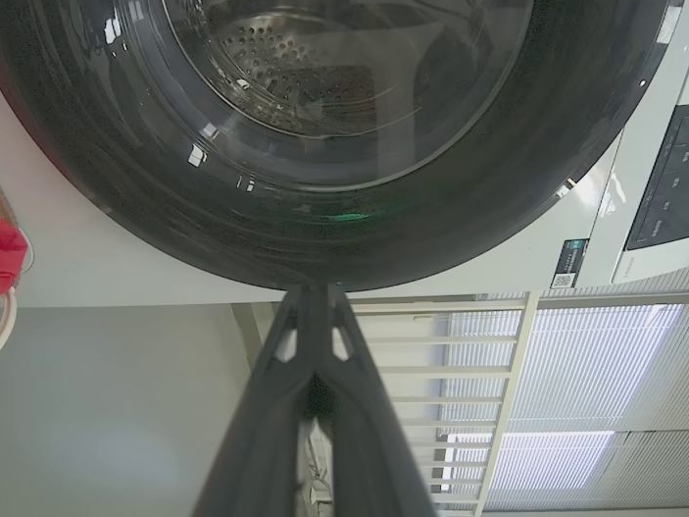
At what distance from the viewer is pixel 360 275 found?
0.436m

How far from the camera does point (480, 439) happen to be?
178.3cm

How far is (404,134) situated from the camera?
39.2 centimetres

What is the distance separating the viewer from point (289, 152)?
42.4 cm

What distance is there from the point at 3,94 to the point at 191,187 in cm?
15.6

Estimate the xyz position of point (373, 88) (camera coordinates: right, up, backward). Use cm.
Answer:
(2.5, 13.8, -38.2)

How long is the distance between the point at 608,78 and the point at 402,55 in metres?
0.144

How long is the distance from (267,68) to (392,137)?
0.397 ft

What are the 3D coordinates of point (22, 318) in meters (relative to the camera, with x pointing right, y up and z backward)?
(-0.440, -0.083, -0.630)

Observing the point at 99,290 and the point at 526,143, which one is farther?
the point at 99,290

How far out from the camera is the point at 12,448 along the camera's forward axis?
0.605 metres

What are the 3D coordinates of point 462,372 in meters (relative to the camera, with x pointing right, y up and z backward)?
(0.382, -0.367, -1.620)

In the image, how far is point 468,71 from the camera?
13.92 inches

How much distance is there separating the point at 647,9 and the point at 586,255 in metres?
0.250

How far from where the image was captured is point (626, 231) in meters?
0.473

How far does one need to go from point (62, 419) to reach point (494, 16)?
0.778 meters

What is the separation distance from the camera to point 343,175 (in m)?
0.413

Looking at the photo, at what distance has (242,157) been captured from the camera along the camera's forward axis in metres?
0.414

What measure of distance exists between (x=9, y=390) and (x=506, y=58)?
686mm

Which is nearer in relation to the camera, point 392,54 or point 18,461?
point 392,54
